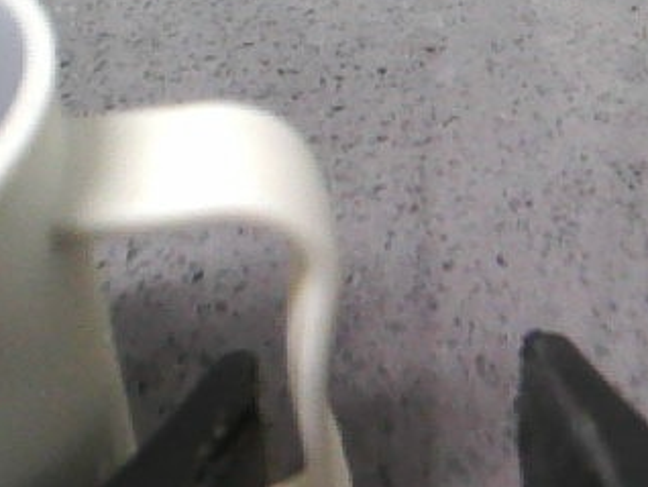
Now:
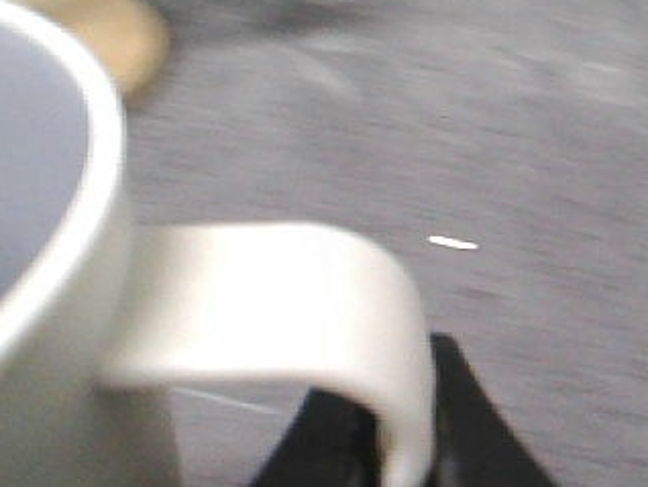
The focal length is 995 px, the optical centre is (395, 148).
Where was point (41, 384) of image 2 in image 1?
on the gripper
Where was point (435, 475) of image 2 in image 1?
on the gripper
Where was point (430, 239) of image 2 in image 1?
out of view
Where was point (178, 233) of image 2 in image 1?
moved
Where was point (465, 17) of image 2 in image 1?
out of view
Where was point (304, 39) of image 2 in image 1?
out of view
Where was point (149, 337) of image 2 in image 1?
moved
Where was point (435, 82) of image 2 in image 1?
out of view
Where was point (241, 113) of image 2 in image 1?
out of view
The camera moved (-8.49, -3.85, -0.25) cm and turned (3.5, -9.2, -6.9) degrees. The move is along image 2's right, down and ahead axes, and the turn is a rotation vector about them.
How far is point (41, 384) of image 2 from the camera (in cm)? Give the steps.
Same point in image 1: it moves with the camera, so can't triangulate
Depth by eye ≈ 7.4 cm
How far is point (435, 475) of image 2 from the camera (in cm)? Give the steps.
Same point in image 1: it moves with the camera, so can't triangulate
Depth by eye ≈ 8.6 cm
